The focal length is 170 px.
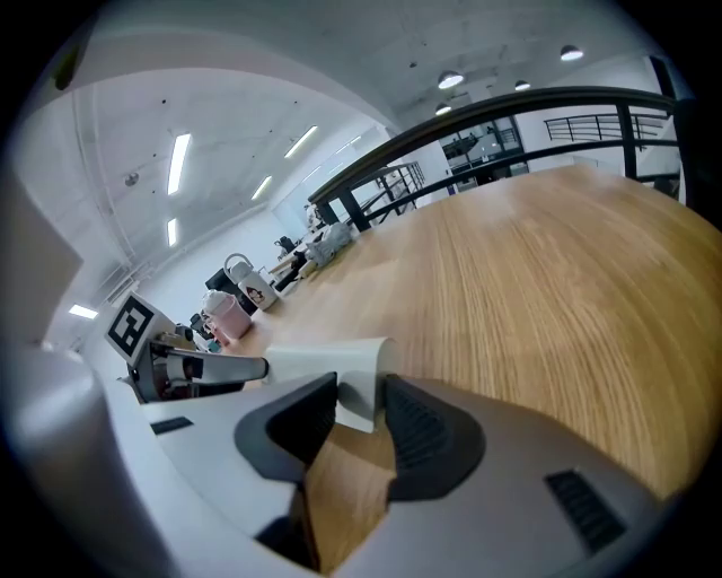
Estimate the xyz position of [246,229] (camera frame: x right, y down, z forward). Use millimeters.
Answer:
(-3900, -2004, 4842)

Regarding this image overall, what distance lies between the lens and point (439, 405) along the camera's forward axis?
6.4 cm

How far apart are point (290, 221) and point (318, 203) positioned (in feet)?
18.636

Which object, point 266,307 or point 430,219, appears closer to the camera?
point 430,219

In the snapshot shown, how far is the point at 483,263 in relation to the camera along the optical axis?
183 millimetres

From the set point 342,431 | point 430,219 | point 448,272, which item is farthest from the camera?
point 430,219

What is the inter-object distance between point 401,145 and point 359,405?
75.7 cm

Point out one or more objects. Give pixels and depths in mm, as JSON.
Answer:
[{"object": "case", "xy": [328, 365], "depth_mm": 112}]

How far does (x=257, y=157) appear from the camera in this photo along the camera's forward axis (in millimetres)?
3514

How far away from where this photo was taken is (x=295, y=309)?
38.9 cm

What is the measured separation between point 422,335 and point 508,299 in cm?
9.0

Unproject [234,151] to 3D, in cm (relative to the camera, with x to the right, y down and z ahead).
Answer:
(-300.7, -321.3, 270.9)

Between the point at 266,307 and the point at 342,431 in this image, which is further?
the point at 266,307

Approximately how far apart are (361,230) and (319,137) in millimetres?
5016

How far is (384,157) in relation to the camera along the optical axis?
563 mm

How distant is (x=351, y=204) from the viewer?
76.1cm

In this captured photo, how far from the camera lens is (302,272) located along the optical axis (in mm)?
506

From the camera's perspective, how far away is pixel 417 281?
22.7cm
